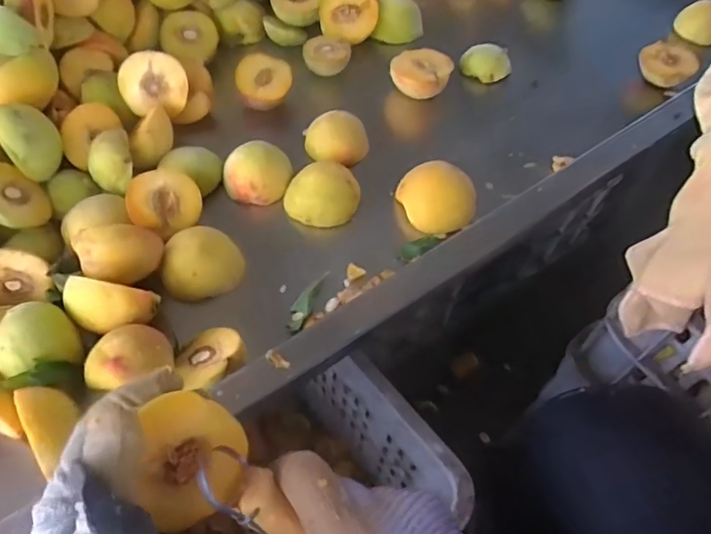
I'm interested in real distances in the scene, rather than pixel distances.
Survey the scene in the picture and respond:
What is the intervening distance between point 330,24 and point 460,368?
1.667 feet

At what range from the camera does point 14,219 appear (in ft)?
1.485

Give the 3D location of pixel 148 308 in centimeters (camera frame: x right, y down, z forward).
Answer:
(-15.4, 3.1, 41.7)

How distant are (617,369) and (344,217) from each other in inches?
11.06

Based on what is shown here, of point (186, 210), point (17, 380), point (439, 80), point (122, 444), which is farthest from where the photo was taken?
point (439, 80)

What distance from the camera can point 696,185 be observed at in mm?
373

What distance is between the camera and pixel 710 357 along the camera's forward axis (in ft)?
1.246

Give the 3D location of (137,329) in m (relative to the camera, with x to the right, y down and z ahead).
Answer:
(-0.151, 0.044, 0.387)

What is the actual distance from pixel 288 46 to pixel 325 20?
0.049 metres

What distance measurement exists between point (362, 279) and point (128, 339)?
190 mm

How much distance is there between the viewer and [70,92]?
0.539 meters

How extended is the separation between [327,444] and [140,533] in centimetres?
53.8

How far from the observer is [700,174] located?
0.369 metres

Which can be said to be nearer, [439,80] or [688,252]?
[688,252]

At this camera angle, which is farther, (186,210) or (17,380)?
(186,210)

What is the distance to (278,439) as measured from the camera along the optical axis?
2.543 feet

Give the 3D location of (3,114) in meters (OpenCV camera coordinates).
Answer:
(-0.283, -0.123, 0.453)

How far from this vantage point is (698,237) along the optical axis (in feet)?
1.208

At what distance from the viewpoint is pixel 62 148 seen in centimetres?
49.7

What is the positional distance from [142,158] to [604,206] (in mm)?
697

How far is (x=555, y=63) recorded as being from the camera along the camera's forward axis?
0.751 meters

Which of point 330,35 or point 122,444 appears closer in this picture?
point 122,444

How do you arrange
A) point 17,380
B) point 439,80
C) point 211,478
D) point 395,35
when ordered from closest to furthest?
point 211,478
point 17,380
point 439,80
point 395,35
